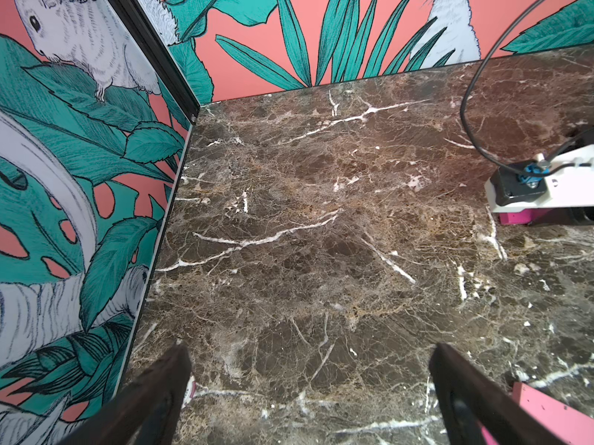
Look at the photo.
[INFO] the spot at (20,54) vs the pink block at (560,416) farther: the spot at (20,54)
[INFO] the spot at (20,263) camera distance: 271 mm
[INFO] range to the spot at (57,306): 302 mm
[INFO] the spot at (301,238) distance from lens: 361 mm
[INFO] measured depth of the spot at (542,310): 264 mm
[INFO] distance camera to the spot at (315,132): 449 mm
